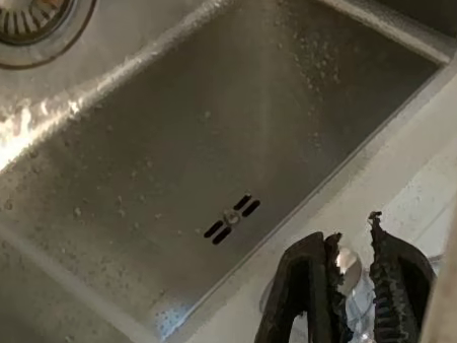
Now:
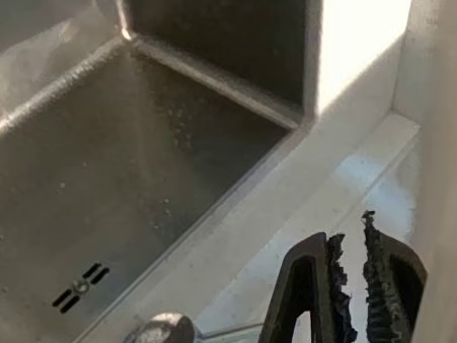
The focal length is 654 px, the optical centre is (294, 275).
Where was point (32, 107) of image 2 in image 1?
[175, 35]
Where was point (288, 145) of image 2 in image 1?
[439, 81]
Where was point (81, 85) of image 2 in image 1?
[222, 14]
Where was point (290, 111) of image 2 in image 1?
[443, 44]
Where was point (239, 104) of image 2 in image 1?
[386, 36]
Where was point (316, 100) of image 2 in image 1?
out of view
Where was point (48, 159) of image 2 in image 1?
[192, 89]
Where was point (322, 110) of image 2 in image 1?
out of view
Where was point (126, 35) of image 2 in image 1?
out of view
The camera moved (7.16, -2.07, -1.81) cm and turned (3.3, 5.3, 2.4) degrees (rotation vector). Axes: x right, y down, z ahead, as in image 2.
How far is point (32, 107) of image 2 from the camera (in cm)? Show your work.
Match in image 1: (175, 35)
Lens distortion: small
Without the rotation = (175, 35) rotated by (-3.3, -5.3, -2.4) degrees = (105, 79)
Shift in x = 105 − 32 = 73 px
Pixels from centre = 105 − 294 = -189 px
Depth = (focal length × move right − pixels from centre × move ahead) / shift = (654 × 7.16 − (-189) × (-1.81)) / 73 = (4682.64 − 342.09) / 73 = 4340.55 / 73 = 59.5 cm
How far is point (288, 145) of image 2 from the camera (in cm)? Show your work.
Match in image 1: (439, 81)
Lens distortion: small
Without the rotation = (439, 81) rotated by (-3.3, -5.3, -2.4) degrees = (368, 120)
Shift in x = 368 − 288 = 80 px
Pixels from centre = 368 − 294 = 74 px
Depth = (focal length × move right − pixels from centre × move ahead) / shift = (654 × 7.16 − 74 × (-1.81)) / 80 = (4682.64 − (-133.94)) / 80 = 4816.58 / 80 = 60.2 cm
